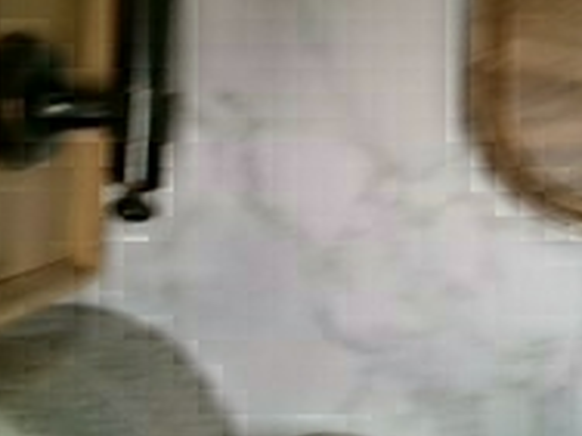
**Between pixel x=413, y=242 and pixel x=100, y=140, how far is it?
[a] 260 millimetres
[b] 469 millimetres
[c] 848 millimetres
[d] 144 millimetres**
d

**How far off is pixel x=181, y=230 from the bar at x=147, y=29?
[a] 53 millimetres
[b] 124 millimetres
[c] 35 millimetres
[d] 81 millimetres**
b

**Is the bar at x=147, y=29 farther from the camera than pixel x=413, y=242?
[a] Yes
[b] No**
b

